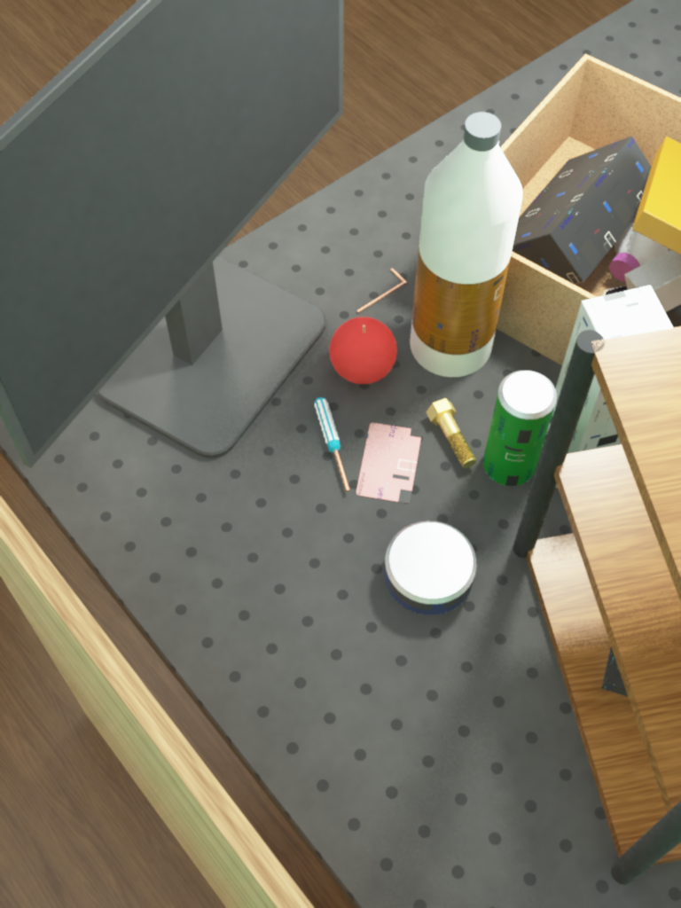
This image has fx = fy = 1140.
the bolt @ 451,431 z-depth (centimetres): 114
distance camera to the surface at 524,55 (centimetres): 283
the hex key @ 387,293 z distance from camera (centimetres): 125
measured depth of the can @ 429,567 (centimetres): 105
distance from camera to the screwdriver @ 330,433 (centimetres): 115
the surface at 283,143 depth estimate (centimetres): 111
the surface at 575,336 distance from viewpoint (centimetres): 106
